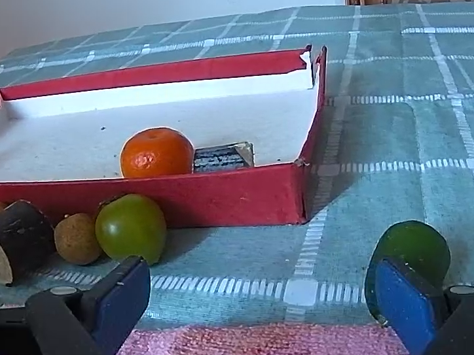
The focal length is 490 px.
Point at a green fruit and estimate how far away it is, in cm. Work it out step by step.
Position in the image: (131, 224)
Edge pixels: (95, 222), (166, 232)
Apparent span = sqrt((166 - 95)**2 + (232 - 222)**2) = 72 px
Real span ~ 3.4 cm
Depth = focal length * real span / apparent span = 490 * 3.4 / 72 = 23.1 cm
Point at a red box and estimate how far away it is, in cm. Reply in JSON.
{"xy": [266, 97], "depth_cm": 39.0}
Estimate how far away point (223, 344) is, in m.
0.159
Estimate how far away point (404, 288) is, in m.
0.106
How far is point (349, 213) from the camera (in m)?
0.243
